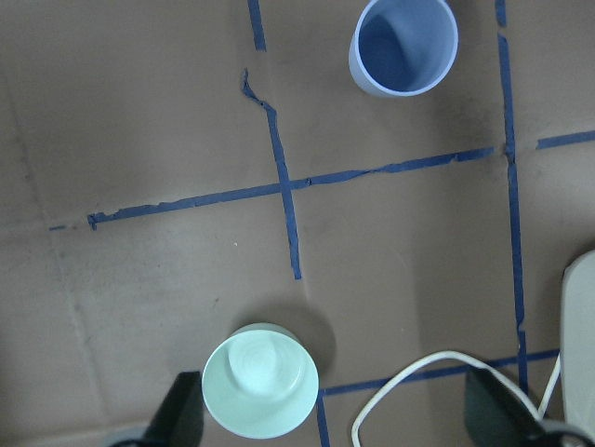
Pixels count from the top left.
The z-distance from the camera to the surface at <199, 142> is 0.435 m.
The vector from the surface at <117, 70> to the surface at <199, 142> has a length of 0.103 m.
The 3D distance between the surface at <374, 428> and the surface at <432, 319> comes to 0.149 m.
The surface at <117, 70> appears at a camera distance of 0.418 m.
